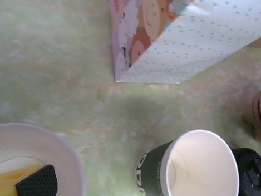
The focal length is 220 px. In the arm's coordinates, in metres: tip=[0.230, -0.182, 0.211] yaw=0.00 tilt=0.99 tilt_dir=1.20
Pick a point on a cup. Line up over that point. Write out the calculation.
Cup: pixel (200, 185)
Spot straight below the gripper: (79, 174)
Error right in the picture: about 0.132 m
Error up in the picture: about -0.010 m
Picture right, in the arm's axes = (cos(yaw), sin(yaw)) = (cos(0.00), sin(0.00)) = (1.000, 0.000)
Picture up, in the arm's axes = (-sin(yaw), cos(yaw)) = (0.000, 1.000)
Move = error right * picture right + error up * picture up = 0.132 * (1.000, 0.000) + (-0.010) * (0.000, 1.000) = (0.132, -0.010) m
Target = tip + move = (0.230, -0.182) + (0.132, -0.010) = (0.362, -0.192) m
Length of the move = sqrt(0.132^2 + (-0.010)^2) = 0.132 m
Lined up before the move (within 0.02 m)? 0.132 >= 0.02, so no
